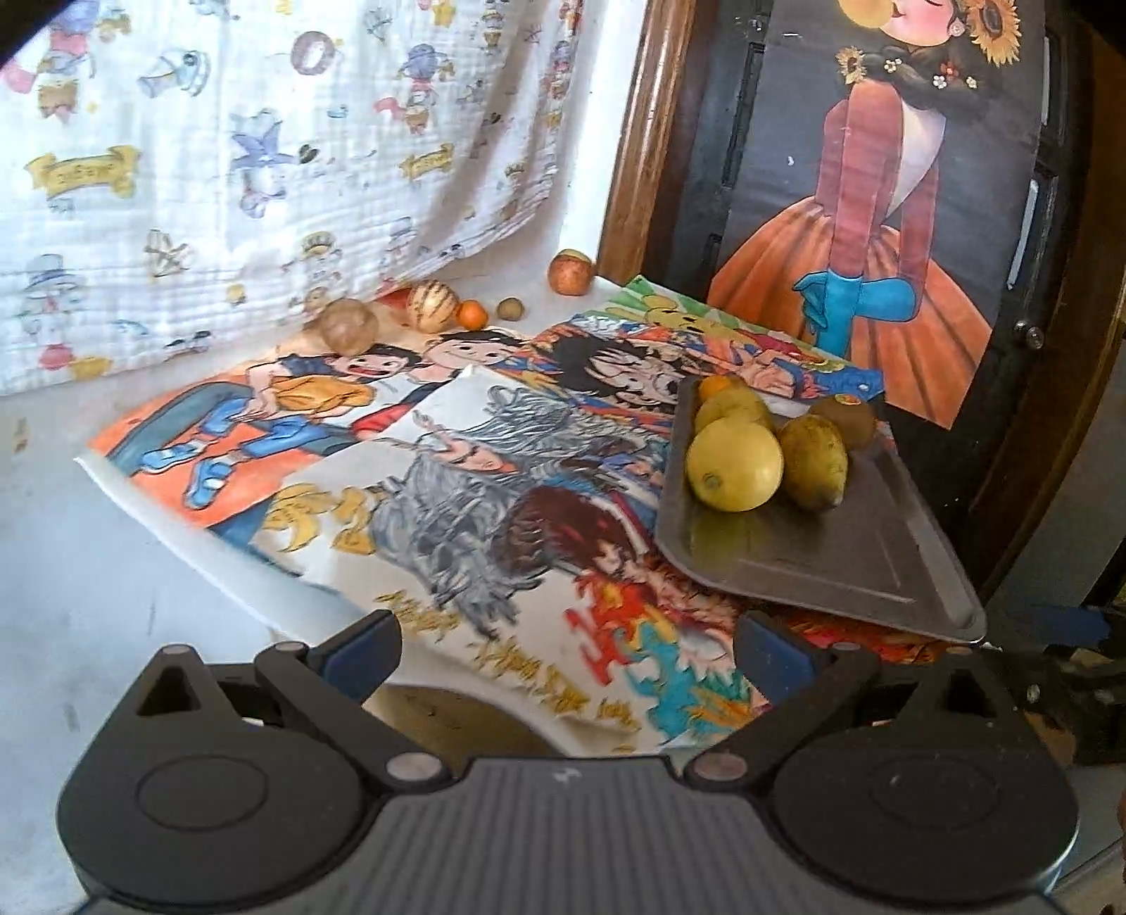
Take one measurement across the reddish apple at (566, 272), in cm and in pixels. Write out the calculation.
True size ≈ 6.5 cm
Endpoints: (548, 266), (593, 281)
Size in the image = √((593 − 548)² + (281 − 266)²) = 47 px
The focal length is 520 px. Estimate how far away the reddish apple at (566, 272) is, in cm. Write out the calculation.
Distance = focal length × true size / size in the image = 520 × 6.5 / 47 = 71.9 cm
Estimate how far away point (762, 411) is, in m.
0.319
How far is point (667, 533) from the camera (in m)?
0.244
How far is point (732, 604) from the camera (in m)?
0.229
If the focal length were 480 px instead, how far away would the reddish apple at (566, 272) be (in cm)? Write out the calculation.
Distance = focal length × true size / size in the image = 480 × 6.5 / 47 = 66.4 cm
